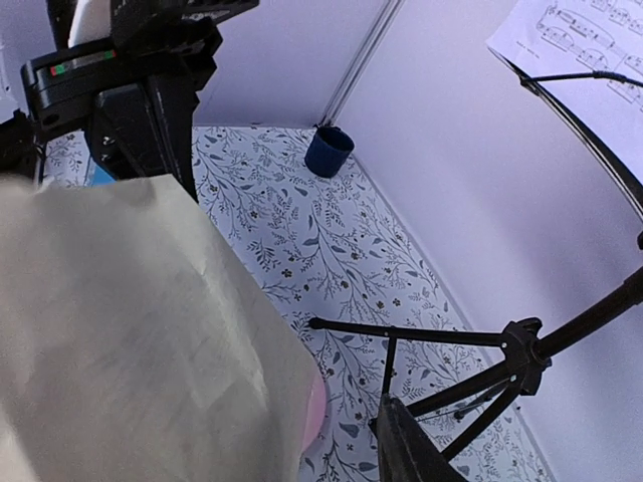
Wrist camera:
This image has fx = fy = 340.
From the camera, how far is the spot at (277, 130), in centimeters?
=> Roughly 80.6 cm.
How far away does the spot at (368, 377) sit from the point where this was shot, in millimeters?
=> Roughly 495 mm.
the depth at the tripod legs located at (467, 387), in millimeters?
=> Roughly 305 mm.
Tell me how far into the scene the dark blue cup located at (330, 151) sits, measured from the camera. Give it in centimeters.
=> Roughly 69.9 cm.
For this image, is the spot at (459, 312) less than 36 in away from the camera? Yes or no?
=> Yes.
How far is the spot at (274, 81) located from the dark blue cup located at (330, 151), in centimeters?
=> Roughly 25.2 cm.
